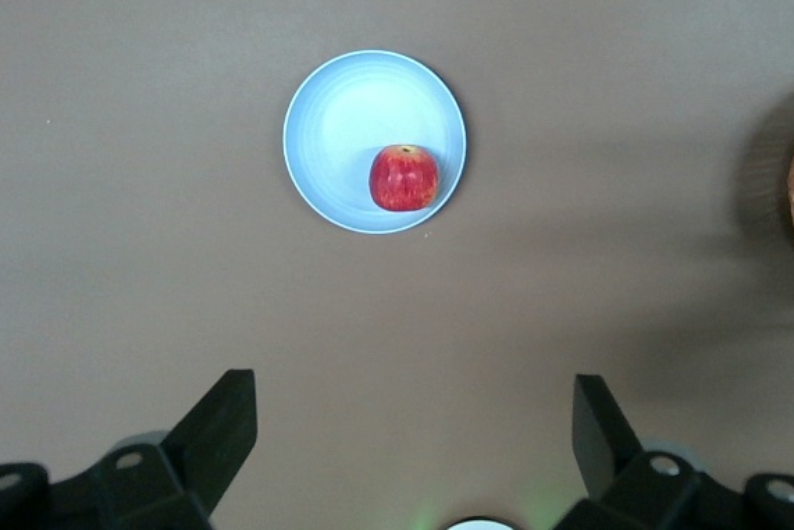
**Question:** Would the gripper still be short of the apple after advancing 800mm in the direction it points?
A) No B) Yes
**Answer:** A

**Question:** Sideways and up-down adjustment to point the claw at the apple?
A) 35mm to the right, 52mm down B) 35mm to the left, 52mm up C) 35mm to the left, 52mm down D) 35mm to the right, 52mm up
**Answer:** B

